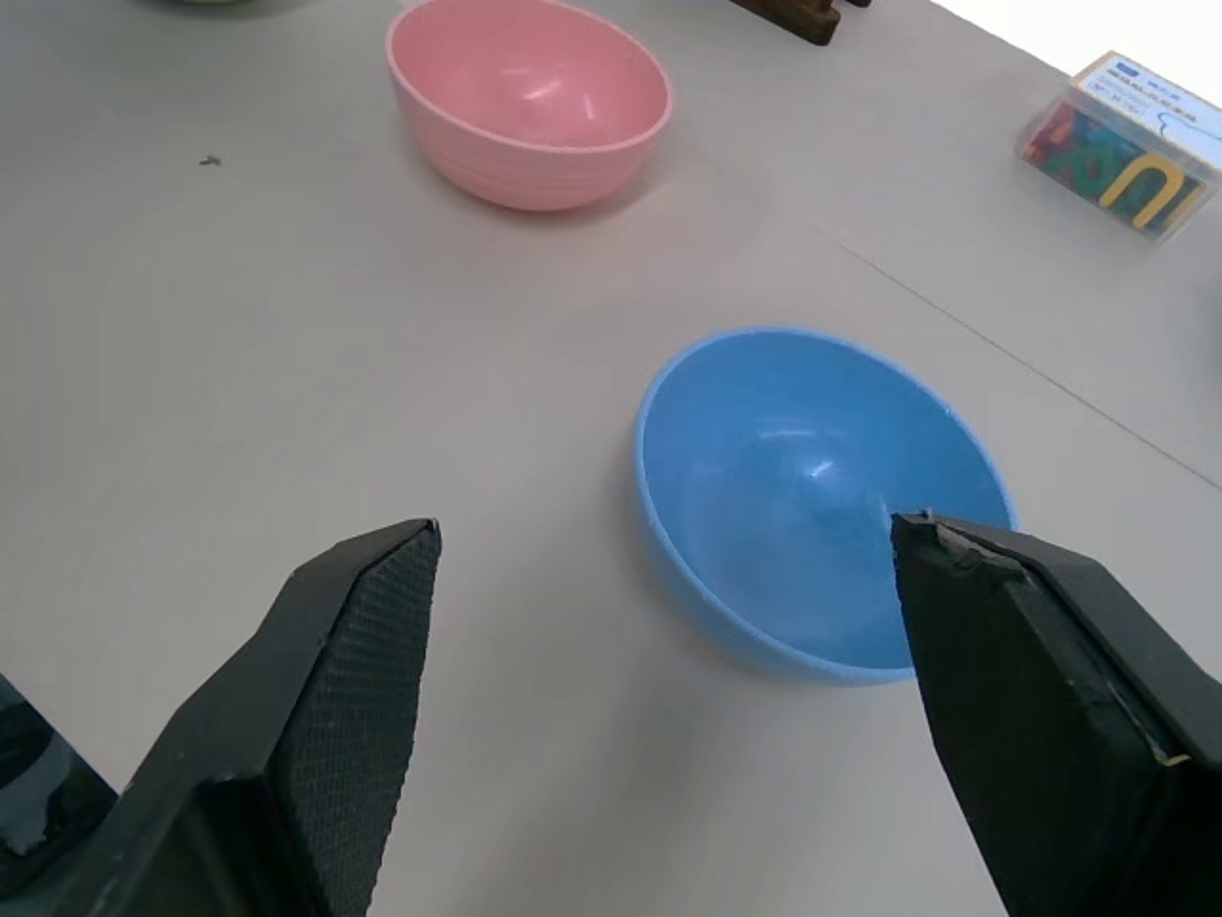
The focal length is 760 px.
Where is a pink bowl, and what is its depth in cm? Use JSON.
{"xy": [531, 104], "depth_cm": 40.6}
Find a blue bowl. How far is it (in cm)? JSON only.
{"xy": [783, 440], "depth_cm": 29.8}
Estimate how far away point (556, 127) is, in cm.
40.5
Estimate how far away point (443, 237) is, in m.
0.343
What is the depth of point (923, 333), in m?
0.390
